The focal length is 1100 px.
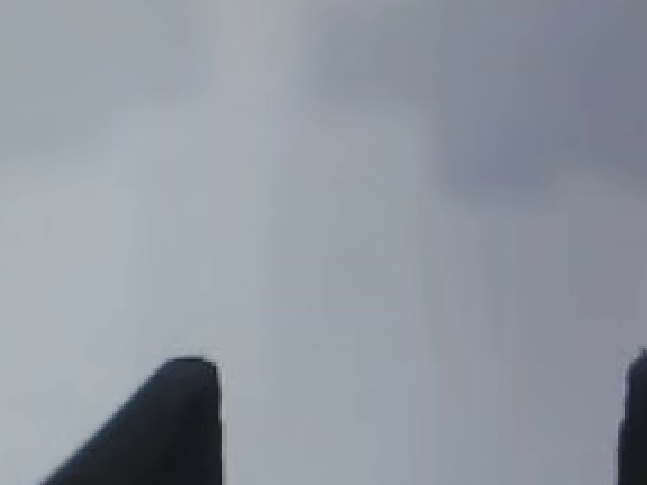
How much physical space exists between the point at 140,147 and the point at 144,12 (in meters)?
0.03

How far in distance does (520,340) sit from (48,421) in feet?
0.33

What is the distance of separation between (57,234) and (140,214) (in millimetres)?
17

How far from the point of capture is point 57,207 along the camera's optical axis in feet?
0.77

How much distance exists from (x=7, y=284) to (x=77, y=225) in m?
0.02

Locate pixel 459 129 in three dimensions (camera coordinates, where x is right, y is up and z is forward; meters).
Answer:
(0.029, 0.024, 0.236)

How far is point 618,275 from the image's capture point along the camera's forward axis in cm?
24.2

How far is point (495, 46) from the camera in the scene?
0.767 ft

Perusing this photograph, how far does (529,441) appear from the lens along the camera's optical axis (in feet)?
0.81

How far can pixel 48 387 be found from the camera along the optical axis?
23.8 centimetres

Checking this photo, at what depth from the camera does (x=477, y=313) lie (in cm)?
24.1

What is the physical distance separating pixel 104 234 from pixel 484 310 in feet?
0.27

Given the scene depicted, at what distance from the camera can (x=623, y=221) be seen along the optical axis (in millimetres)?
240

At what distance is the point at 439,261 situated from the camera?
9.42 inches

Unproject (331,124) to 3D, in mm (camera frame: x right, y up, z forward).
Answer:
(2, 25, 234)

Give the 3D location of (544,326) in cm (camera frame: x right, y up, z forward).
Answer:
(4.9, -1.9, 24.2)

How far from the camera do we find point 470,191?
0.24 m

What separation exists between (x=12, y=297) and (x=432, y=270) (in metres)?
0.09
